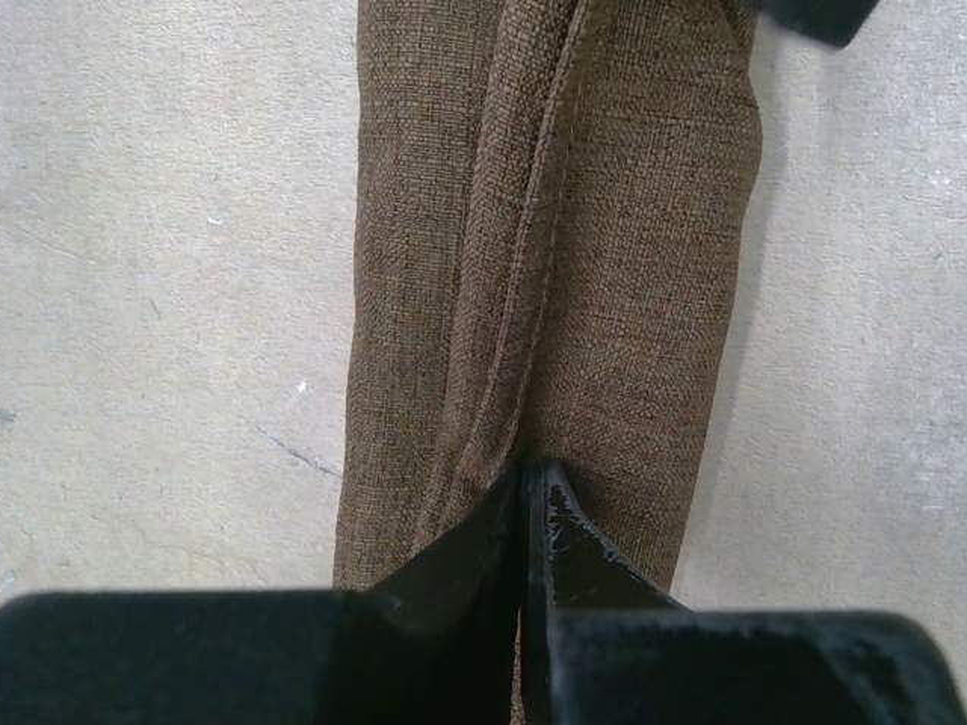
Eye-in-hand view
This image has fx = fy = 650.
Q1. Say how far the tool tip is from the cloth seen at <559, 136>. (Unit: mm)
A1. about 74 millimeters

